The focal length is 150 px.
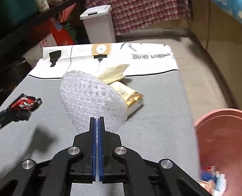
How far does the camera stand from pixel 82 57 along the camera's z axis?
1.366 feet

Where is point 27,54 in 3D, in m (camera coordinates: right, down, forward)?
(-0.390, -0.181, 0.512)

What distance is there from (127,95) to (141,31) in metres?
1.03

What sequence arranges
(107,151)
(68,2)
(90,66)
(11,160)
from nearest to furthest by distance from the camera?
(107,151), (11,160), (90,66), (68,2)

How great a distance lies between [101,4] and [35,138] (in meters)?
1.06

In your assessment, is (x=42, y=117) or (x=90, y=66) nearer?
(x=42, y=117)

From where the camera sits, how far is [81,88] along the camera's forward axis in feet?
0.50

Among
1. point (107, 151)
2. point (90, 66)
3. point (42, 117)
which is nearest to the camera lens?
point (107, 151)

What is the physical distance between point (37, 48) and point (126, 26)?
740 mm

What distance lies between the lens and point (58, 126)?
266 millimetres

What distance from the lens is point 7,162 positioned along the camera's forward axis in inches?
8.07

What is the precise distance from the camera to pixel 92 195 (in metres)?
0.17

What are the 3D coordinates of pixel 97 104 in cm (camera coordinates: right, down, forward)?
(-2.3, 0.7, 14.2)

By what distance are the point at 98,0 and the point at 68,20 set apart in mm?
273

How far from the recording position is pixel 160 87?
0.976 feet

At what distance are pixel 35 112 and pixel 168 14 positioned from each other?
106.6cm

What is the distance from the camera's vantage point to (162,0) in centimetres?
87.6

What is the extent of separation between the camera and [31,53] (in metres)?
0.53

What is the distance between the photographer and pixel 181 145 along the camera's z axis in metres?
0.20

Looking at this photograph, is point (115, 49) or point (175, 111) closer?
point (175, 111)

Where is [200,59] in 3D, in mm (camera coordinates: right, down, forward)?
(551, -243, 873)

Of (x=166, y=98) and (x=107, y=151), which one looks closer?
(x=107, y=151)
